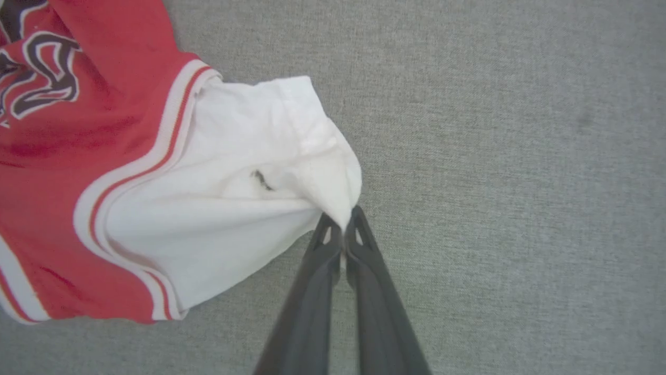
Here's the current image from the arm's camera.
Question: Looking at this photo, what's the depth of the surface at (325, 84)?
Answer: ~13.9 cm

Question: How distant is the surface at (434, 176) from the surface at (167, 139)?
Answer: ~13.6 cm

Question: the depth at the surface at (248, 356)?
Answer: ~13.0 cm

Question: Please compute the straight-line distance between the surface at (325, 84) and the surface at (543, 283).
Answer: ~15.3 cm

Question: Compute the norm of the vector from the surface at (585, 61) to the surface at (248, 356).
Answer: ~24.1 cm

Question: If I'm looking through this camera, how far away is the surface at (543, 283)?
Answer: ~13.0 cm

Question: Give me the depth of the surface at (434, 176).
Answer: ~13.4 cm

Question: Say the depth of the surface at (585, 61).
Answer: ~13.9 cm

